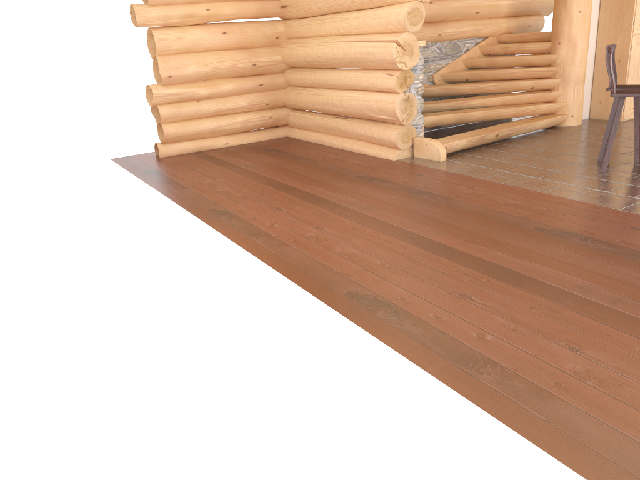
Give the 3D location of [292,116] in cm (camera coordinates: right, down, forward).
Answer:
(-48, -219, 983)

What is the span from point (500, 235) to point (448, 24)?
220 inches

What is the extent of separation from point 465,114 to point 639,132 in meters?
2.39

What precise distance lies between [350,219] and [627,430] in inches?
129

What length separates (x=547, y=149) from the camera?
7.52m

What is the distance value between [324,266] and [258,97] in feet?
19.7

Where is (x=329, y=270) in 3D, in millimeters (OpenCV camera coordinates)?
(69, 230, 4208)

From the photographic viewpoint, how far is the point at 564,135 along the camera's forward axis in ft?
27.1

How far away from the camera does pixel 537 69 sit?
8825 millimetres

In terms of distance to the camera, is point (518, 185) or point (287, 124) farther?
point (287, 124)

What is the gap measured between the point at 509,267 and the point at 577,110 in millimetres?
6060

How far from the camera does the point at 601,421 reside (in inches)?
95.8

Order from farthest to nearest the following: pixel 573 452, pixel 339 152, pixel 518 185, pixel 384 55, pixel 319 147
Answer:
pixel 319 147, pixel 339 152, pixel 384 55, pixel 518 185, pixel 573 452

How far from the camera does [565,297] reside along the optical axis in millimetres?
3524

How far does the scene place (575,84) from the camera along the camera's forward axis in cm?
878

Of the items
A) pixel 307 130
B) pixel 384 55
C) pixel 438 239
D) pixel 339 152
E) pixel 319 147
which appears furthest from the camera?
pixel 307 130

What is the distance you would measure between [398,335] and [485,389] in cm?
67

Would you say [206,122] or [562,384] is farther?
[206,122]

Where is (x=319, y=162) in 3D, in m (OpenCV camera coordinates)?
(0.00, -1.08, 7.76)

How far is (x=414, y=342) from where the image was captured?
3.15 m

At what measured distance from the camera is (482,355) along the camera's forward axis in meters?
2.99

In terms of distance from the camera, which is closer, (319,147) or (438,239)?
(438,239)

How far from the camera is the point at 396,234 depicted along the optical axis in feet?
15.9
